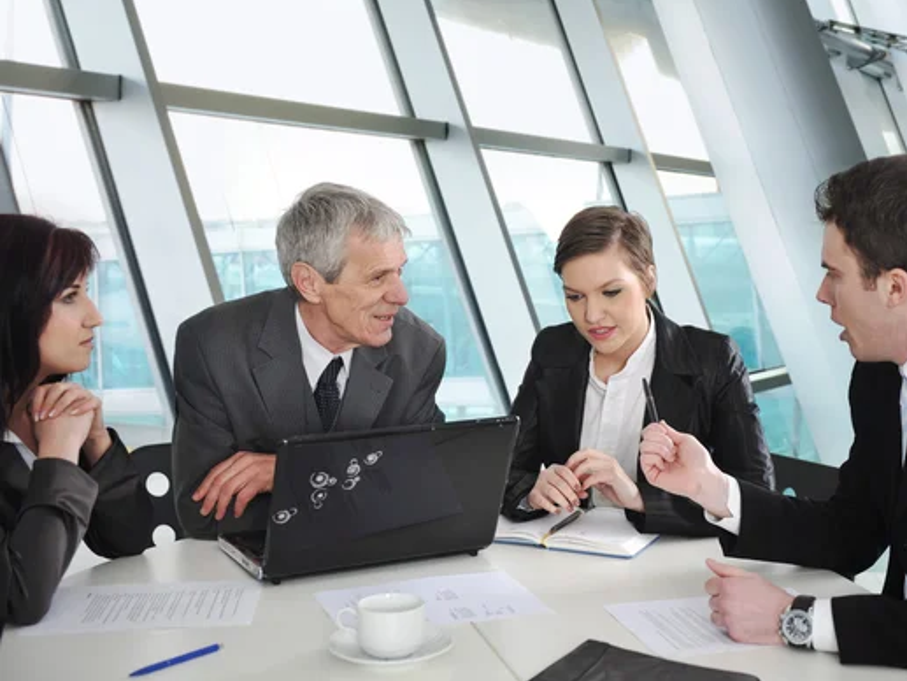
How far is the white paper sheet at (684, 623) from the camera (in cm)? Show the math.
Opposite edges: (607, 606), (745, 646)
Real size across the view: about 21.1 cm
Size in the image = sqrt((745 - 607)^2 + (646 - 606)^2) = 144 px
Focal length: about 920 px
Distance = focal length * real size / size in the image = 920 * 21.1 / 144 = 134.8 cm
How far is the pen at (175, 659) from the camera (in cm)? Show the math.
Opposite edges: (129, 676), (221, 645)
Real size across the view: about 13.0 cm
Size in the image = sqrt((221 - 129)^2 + (676 - 645)^2) = 97 px
Distance = focal length * real size / size in the image = 920 * 13.0 / 97 = 123.3 cm
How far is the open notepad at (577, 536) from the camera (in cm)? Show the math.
Opposite edges: (498, 518), (656, 538)
Real size across the view: about 31.8 cm
Size in the image = sqrt((656 - 498)^2 + (538 - 518)^2) = 159 px
Distance = focal length * real size / size in the image = 920 * 31.8 / 159 = 184.0 cm
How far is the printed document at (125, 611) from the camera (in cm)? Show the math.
Opposite edges: (24, 627), (253, 617)
Real size across the view: about 36.4 cm
Size in the image = sqrt((253 - 24)^2 + (627 - 617)^2) = 229 px
Distance = focal length * real size / size in the image = 920 * 36.4 / 229 = 146.2 cm
